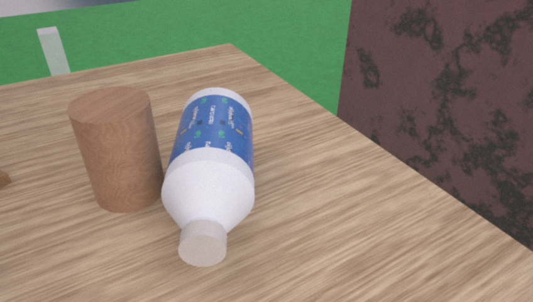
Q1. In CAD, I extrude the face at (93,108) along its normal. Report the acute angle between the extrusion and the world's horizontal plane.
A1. 90°

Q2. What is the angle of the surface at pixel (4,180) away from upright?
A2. 0°

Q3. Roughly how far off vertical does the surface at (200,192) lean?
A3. 57°

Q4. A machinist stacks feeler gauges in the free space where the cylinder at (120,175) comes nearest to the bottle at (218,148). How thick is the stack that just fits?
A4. 0.011 metres

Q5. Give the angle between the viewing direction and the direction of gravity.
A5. 55°

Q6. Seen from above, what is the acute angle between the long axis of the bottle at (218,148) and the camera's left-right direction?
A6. 87°

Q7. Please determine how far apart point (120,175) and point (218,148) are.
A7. 0.082 metres

